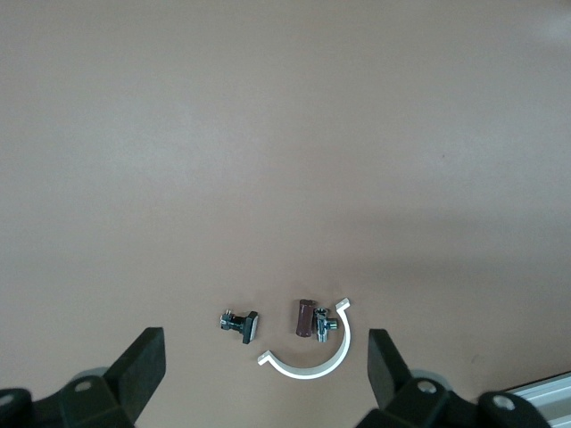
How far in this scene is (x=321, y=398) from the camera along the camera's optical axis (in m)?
0.653

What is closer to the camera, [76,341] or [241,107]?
[241,107]

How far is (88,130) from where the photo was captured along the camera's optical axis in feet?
1.963

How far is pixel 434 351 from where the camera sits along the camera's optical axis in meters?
0.644

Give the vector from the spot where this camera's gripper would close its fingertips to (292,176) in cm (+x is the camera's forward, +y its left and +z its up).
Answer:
(44.4, -1.7, 13.4)

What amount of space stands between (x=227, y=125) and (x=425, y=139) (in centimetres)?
34.4

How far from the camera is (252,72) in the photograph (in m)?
0.588

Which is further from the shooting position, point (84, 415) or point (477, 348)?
point (477, 348)

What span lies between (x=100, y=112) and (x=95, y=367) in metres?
0.470

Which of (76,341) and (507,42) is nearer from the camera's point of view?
(507,42)

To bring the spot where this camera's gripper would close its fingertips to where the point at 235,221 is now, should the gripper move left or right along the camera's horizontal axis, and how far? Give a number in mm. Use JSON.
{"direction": "left", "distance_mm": 84}

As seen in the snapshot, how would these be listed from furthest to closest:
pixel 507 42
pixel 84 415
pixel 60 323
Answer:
pixel 60 323, pixel 507 42, pixel 84 415

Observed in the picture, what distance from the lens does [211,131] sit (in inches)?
23.57

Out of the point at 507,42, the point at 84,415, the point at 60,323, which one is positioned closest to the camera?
the point at 84,415

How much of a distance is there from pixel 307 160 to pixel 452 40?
0.318m

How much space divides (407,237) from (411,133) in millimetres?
184

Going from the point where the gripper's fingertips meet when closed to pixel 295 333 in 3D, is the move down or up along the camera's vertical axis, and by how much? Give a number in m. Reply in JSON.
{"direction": "down", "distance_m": 0.148}

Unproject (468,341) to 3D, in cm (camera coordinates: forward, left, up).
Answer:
(64.2, -33.8, -23.2)

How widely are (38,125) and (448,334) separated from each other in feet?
2.712

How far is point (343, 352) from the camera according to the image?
0.618 m

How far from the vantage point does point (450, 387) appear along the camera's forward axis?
652mm

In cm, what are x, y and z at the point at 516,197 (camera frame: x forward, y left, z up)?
(61.2, -40.6, 3.6)

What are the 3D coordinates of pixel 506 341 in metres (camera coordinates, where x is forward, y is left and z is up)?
(0.642, -0.408, -0.231)

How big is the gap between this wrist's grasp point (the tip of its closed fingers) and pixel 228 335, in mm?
511

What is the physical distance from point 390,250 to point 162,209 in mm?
413

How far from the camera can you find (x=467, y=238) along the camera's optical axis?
62.0 centimetres

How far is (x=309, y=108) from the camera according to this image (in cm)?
59.4
